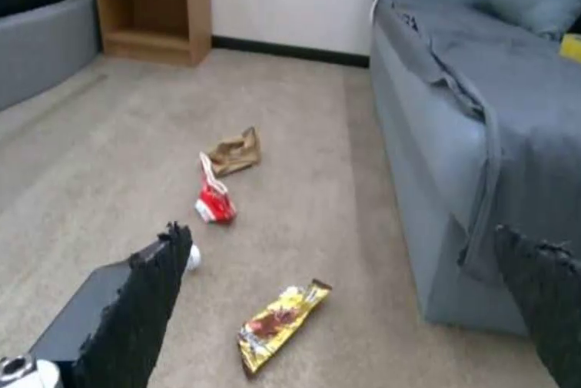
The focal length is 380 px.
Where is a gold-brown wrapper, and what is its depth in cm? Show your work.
Pixel: (266, 332)
Endpoints: (241, 357), (318, 280)
Size in pixels = √((318 − 241)² + (357 − 280)²) = 109 px
Real size ≈ 19.9 cm
Distance from the camera = focal length × real size ÷ size in pixels = 380 × 19.9 ÷ 109 = 69.4 cm
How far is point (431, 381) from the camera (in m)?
0.626
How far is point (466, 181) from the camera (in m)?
0.551
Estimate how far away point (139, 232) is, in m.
0.819
